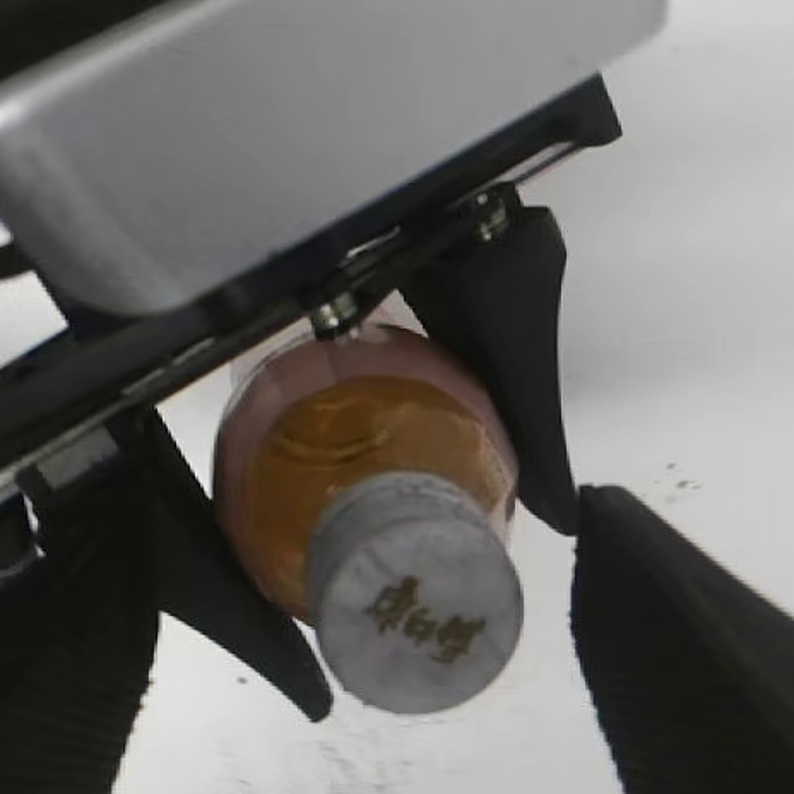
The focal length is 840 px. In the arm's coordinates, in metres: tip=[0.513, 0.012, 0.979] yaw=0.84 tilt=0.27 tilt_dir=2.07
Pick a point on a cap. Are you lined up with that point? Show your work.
Cap: at (418, 591)
Where the gripper would land: (372, 555)
Error right in the picture ≈ 0.005 m
Error up in the picture ≈ -0.001 m
Picture right, in the arm's axes = (cos(yaw), sin(yaw)) = (cos(0.84), sin(0.84)) = (0.667, 0.745)
Picture up, in the arm's axes = (-sin(yaw), cos(yaw)) = (-0.745, 0.667)
Move = error right × picture right + error up × picture up = 0.005 × (0.667, 0.745) + (-0.001) × (-0.745, 0.667) = (0.004, 0.003) m
Target = tip + move = (0.513, 0.012) + (0.004, 0.003) = (0.517, 0.015) m
Distance to move = √(0.004² + 0.003²) = 0.005 m
Lined up (within 0.02 m)? 0.005 < 0.02, so yes
